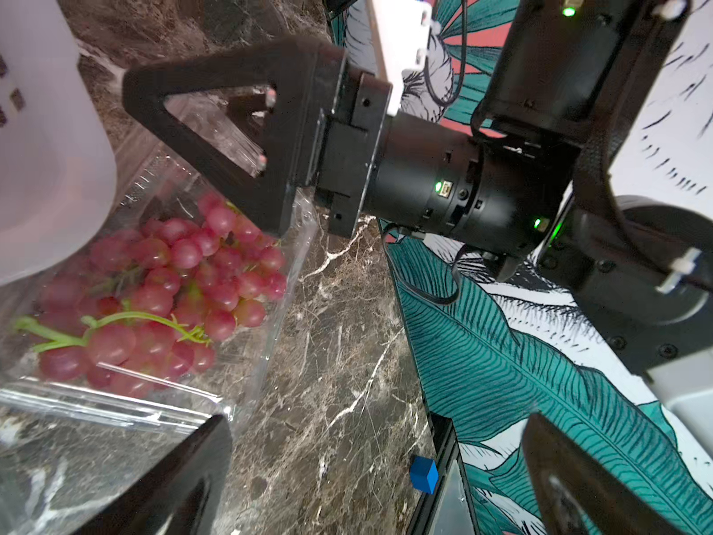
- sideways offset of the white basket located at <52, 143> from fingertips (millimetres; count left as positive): 120
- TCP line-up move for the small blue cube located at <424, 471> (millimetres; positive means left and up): -76, -379
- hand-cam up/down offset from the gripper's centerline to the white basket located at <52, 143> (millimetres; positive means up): 74
